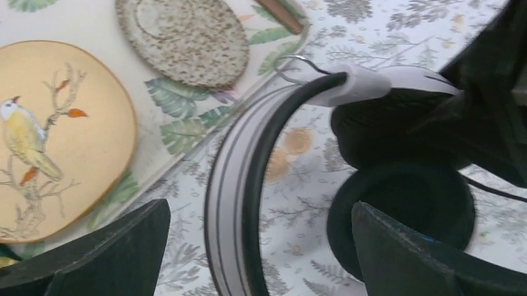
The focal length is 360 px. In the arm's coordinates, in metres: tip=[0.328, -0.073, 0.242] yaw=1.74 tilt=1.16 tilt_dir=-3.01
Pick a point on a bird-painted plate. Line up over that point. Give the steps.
Bird-painted plate: at (57, 117)
Going straight down, the gripper lands at: (259, 209)
Offset right in the picture ≈ -0.197 m
Offset up in the picture ≈ 0.126 m
Picture right, in the arm's axes = (cos(yaw), sin(yaw)) = (cos(1.74), sin(1.74)) = (-0.168, 0.986)
Picture up, in the arm's axes = (-sin(yaw), cos(yaw)) = (-0.986, -0.168)
Move = offset right × picture right + offset up × picture up = -0.197 × (-0.168, 0.986) + 0.126 × (-0.986, -0.168) = (-0.091, -0.215) m
New position = tip + move = (0.328, -0.073) + (-0.091, -0.215) = (0.237, -0.288) m
Distance to move = √((-0.091)² + (-0.215)²) = 0.233 m
Already lined up (within 0.02 m)? 0.233 ≥ 0.02, so no
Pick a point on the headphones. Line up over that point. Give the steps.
Headphones: at (388, 110)
Going straight down, the gripper lands at: (259, 209)
Offset right in the picture ≈ 0.084 m
Offset up in the picture ≈ 0.072 m
Picture right, in the arm's axes = (cos(yaw), sin(yaw)) = (cos(1.74), sin(1.74)) = (-0.168, 0.986)
Picture up, in the arm's axes = (-sin(yaw), cos(yaw)) = (-0.986, -0.168)
Move = offset right × picture right + offset up × picture up = 0.084 × (-0.168, 0.986) + 0.072 × (-0.986, -0.168) = (-0.085, 0.071) m
New position = tip + move = (0.328, -0.073) + (-0.085, 0.071) = (0.243, -0.002) m
Distance to move = √((-0.085)² + 0.071²) = 0.111 m
Already lined up (within 0.02 m)? 0.111 ≥ 0.02, so no
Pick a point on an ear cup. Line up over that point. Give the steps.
Ear cup: at (370, 128)
Going straight down, the gripper lands at: (259, 209)
Offset right in the picture ≈ 0.080 m
Offset up in the picture ≈ 0.069 m
Picture right, in the arm's axes = (cos(yaw), sin(yaw)) = (cos(1.74), sin(1.74)) = (-0.168, 0.986)
Picture up, in the arm's axes = (-sin(yaw), cos(yaw)) = (-0.986, -0.168)
Move = offset right × picture right + offset up × picture up = 0.080 × (-0.168, 0.986) + 0.069 × (-0.986, -0.168) = (-0.081, 0.067) m
New position = tip + move = (0.328, -0.073) + (-0.081, 0.067) = (0.247, -0.006) m
Distance to move = √((-0.081)² + 0.067²) = 0.105 m
Already lined up (within 0.02 m)? 0.105 ≥ 0.02, so no
